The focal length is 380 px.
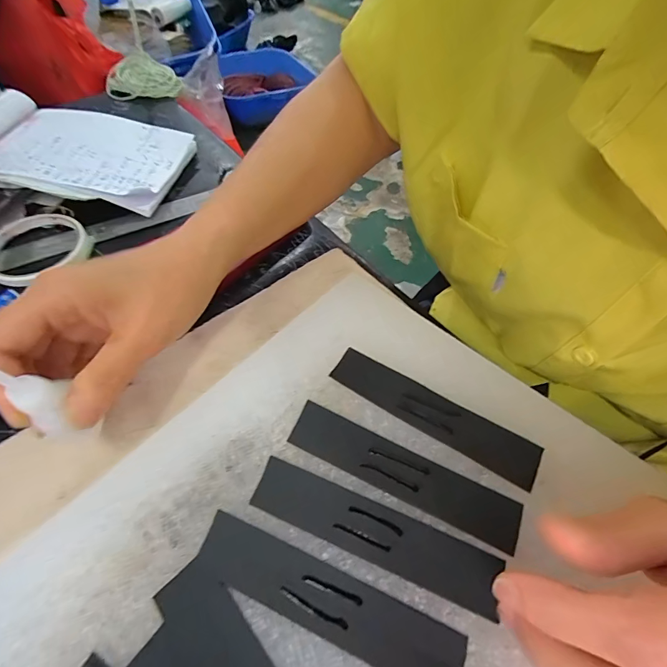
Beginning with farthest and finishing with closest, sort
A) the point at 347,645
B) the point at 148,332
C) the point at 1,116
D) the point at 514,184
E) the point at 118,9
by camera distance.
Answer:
the point at 118,9 > the point at 1,116 > the point at 514,184 > the point at 148,332 > the point at 347,645

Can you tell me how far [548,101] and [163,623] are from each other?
31.1 cm

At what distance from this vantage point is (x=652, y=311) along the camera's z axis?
0.194 metres

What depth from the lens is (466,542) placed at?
179mm

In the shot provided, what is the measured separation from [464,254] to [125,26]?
2.085 meters

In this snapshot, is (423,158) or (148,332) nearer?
(148,332)

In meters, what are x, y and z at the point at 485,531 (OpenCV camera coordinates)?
(0.074, 0.097, 0.180)

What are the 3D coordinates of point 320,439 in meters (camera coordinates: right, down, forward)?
(-0.007, 0.060, 0.208)

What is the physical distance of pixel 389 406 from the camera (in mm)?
220

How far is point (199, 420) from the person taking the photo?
21.7cm

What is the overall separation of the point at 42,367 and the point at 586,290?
0.308m

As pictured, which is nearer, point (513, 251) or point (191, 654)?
point (191, 654)

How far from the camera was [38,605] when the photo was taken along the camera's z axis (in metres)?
0.167

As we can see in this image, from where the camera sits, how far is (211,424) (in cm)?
21.5

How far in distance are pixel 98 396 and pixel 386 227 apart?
1.474 meters

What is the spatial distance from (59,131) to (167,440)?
412mm

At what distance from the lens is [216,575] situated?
17.1cm

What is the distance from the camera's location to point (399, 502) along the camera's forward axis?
0.189 meters

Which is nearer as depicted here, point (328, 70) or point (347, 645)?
point (347, 645)

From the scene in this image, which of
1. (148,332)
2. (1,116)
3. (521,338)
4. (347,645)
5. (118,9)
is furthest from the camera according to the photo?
(118,9)

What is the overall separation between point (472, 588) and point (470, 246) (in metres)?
0.207

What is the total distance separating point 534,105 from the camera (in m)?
0.205

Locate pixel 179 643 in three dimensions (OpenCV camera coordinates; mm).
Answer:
(-66, 133, 158)
